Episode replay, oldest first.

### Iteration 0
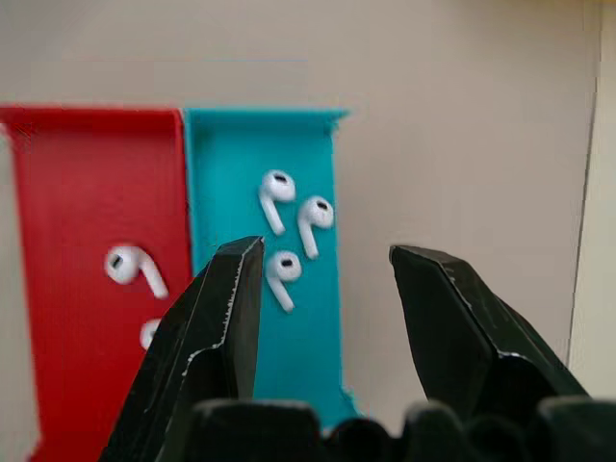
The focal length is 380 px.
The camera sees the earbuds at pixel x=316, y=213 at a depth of 7.3 in.
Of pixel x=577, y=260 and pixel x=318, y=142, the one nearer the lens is pixel x=318, y=142.
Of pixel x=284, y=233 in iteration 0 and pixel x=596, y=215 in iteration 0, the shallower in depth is pixel x=284, y=233 in iteration 0.

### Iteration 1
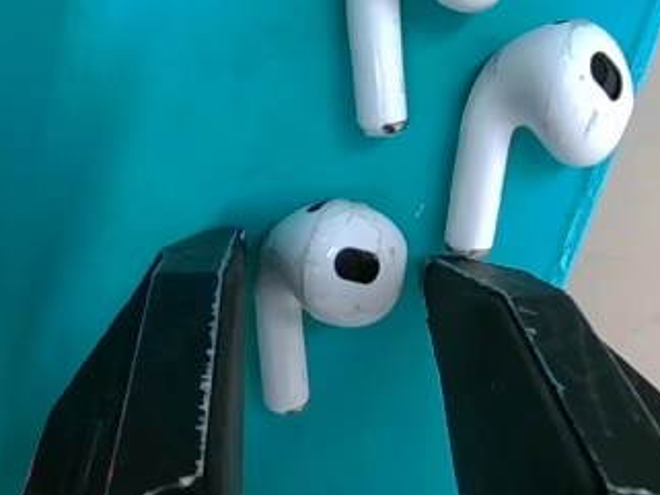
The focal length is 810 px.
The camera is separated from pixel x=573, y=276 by 4.3 in.

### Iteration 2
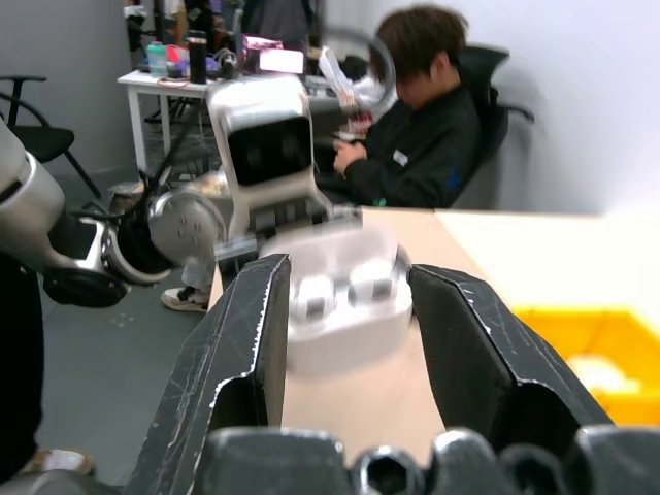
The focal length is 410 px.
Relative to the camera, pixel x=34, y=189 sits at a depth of 11.3 in.
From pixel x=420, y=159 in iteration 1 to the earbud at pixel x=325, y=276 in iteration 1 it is 0.8 in.
